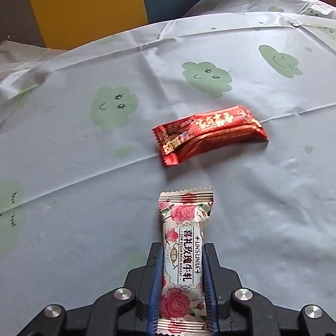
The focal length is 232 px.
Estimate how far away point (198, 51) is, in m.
0.23
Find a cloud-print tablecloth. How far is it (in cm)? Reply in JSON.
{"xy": [295, 208], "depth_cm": 13.6}
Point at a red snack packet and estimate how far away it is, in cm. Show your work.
Position in the image: (209, 133)
Endpoints: (204, 112), (214, 149)
Size in pixels = √((214 − 204)² + (149 − 112)²) = 38 px
Physical size ≈ 2.7 cm
Depth = focal length × physical size ÷ size in pixels = 232 × 2.7 ÷ 38 = 16.5 cm
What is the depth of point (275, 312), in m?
0.07
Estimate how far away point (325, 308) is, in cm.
10.2
